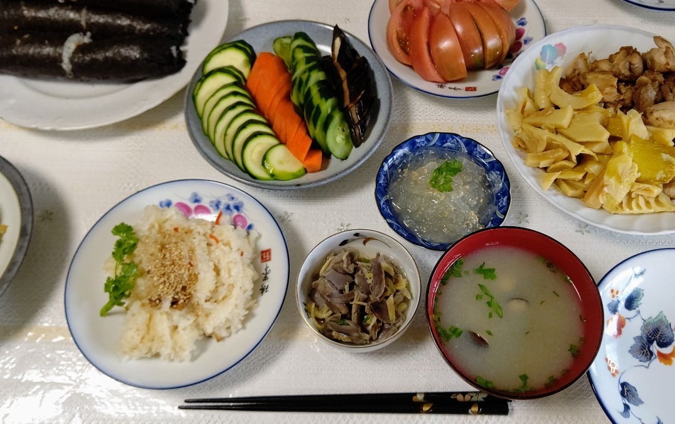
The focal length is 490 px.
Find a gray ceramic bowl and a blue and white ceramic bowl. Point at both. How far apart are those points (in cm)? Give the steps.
Gray ceramic bowl: at (335, 164), depth ≈ 37.4 cm
Blue and white ceramic bowl: at (452, 149), depth ≈ 36.3 cm
Offset across the image ≈ 8.8 cm
Depth offset = 37.4 - 36.3 = 1.1 cm
Total distance = √(offset across the image² + depth offset²) = √(8.8² + 1.1²) = 8.9 cm
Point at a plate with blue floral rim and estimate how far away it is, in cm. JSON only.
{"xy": [209, 350], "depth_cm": 31.8}
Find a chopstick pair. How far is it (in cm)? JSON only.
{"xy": [364, 402], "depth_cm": 30.9}
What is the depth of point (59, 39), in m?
0.43
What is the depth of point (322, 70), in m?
0.39
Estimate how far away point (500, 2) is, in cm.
42.5
